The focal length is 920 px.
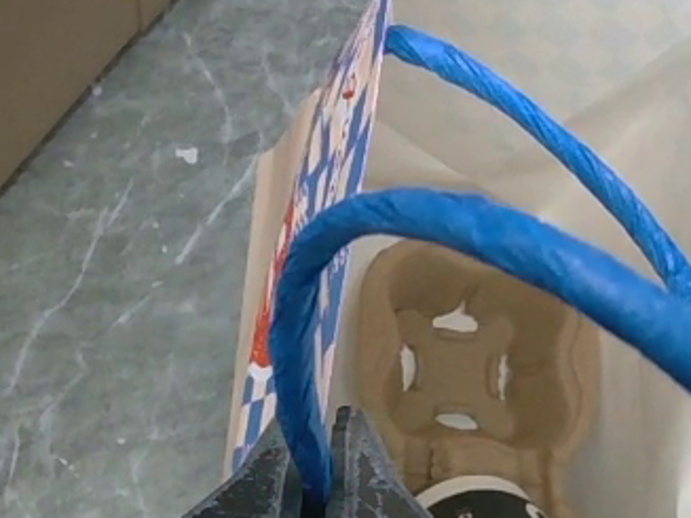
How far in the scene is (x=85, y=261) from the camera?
18.34 inches

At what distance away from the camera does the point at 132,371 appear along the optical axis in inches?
17.21

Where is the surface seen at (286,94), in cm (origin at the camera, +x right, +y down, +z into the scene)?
(-3.4, -9.5, 53.7)

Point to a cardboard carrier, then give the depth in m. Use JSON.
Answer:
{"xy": [470, 364], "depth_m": 0.417}

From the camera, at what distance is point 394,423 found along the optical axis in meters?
0.401

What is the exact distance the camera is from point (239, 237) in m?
0.483

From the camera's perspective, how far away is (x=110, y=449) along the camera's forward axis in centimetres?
41.6

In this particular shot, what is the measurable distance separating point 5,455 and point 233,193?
17.8cm

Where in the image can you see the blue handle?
(575,280)

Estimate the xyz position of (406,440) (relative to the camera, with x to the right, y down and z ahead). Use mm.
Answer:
(27, 80, 397)

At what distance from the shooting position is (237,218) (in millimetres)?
489

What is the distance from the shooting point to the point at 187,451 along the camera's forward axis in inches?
16.50

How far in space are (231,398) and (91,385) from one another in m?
0.066

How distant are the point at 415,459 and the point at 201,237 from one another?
170mm

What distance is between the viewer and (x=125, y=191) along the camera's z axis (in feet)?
1.610

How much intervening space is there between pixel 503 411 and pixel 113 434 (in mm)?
180

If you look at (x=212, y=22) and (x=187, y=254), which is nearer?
(x=187, y=254)
